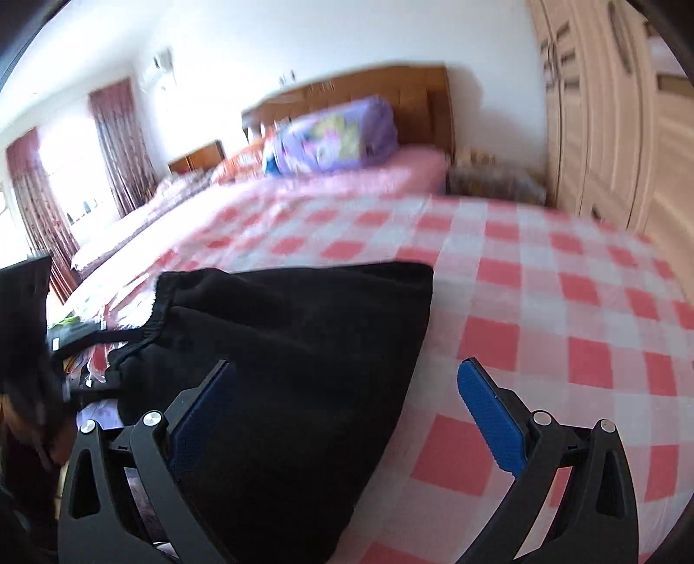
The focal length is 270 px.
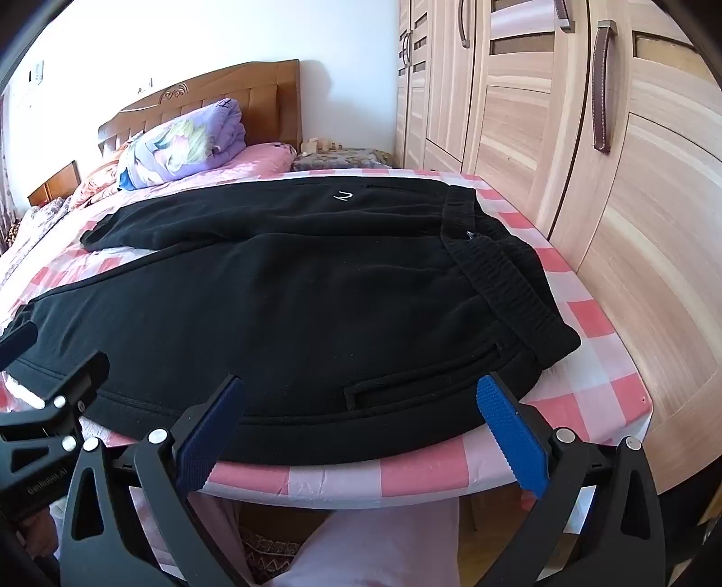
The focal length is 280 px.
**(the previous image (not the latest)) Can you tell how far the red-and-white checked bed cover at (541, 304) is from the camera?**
about 0.237 m

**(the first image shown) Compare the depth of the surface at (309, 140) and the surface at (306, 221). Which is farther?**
the surface at (309, 140)

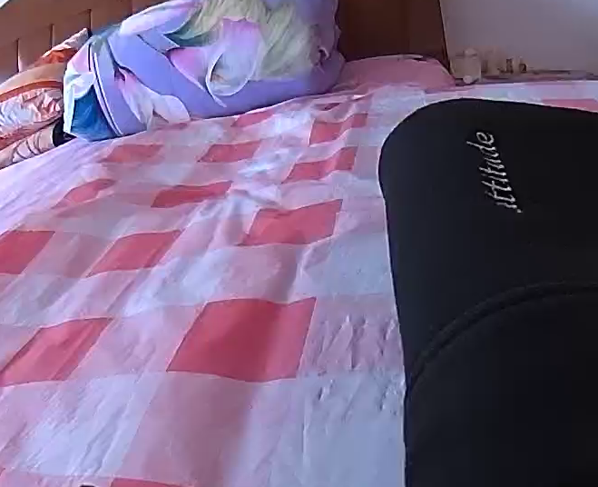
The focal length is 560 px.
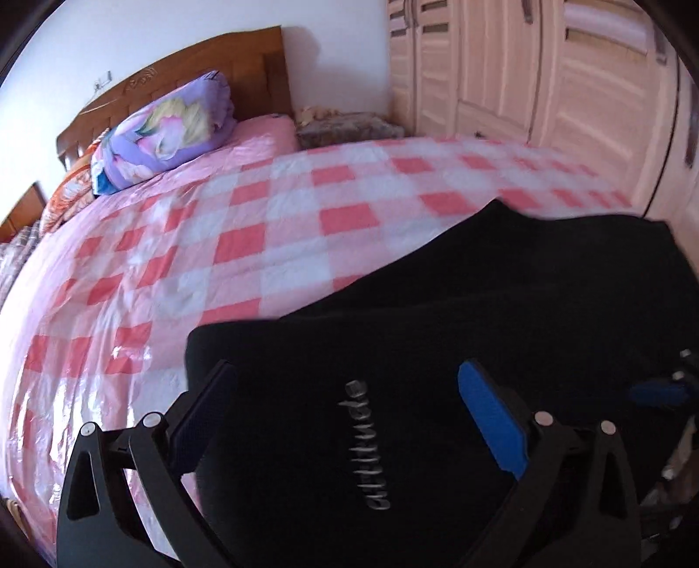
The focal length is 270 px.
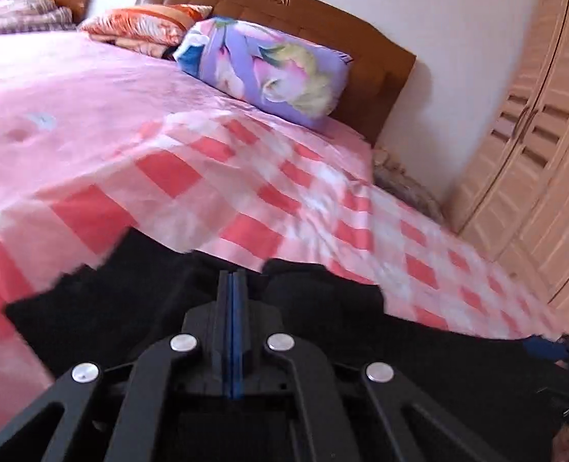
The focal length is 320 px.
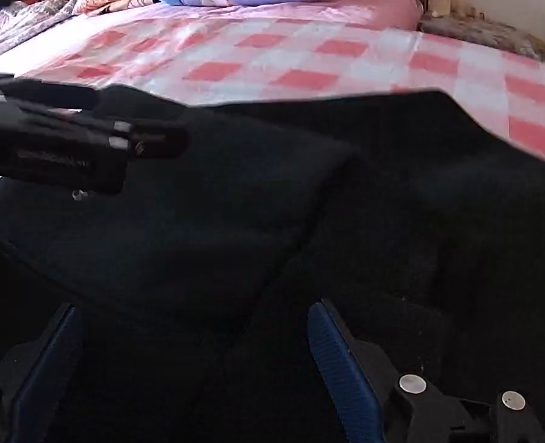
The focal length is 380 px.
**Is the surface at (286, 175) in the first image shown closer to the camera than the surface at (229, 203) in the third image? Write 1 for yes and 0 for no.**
0

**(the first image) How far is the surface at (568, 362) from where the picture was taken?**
about 0.178 m

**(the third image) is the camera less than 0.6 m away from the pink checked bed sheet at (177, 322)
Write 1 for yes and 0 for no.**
1

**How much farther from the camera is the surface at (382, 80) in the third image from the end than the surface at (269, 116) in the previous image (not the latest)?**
0.192 m

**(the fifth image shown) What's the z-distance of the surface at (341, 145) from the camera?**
about 1.227 m

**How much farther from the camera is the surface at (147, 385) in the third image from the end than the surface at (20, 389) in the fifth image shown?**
0.049 m

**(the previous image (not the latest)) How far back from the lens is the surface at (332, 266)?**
about 0.337 m

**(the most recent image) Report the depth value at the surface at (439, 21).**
about 1.248 m

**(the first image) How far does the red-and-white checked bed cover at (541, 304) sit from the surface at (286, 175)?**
about 1.397 m

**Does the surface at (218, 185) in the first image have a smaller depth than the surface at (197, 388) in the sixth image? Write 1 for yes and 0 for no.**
0

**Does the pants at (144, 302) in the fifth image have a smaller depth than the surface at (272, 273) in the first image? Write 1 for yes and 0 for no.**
1

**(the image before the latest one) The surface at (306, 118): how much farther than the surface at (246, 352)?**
about 1.057 m

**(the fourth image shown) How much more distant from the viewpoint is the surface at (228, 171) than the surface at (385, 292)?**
about 0.209 m

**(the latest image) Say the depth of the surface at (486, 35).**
about 1.135 m

